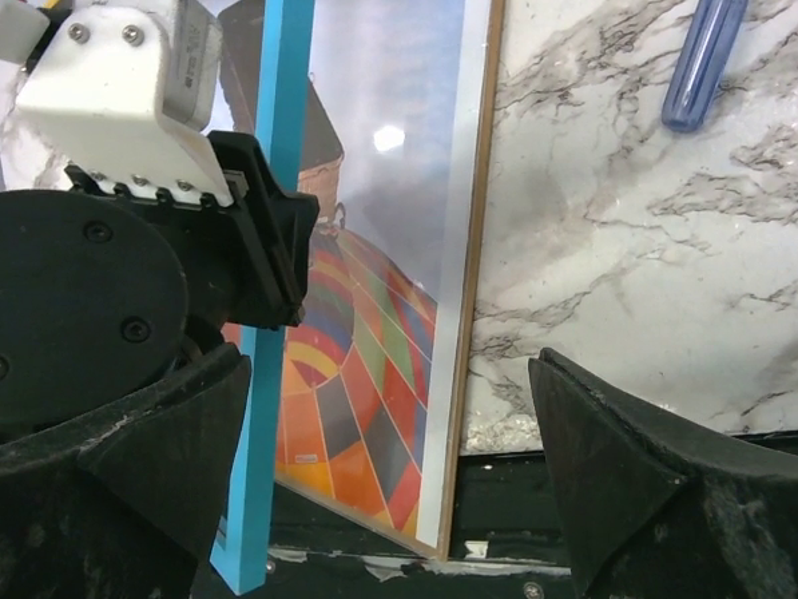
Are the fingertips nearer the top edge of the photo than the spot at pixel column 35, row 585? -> yes
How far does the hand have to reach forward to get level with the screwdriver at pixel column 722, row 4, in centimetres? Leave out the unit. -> 15.8
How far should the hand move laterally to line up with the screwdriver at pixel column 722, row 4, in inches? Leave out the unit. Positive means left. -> -5.6
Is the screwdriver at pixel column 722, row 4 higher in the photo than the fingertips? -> yes
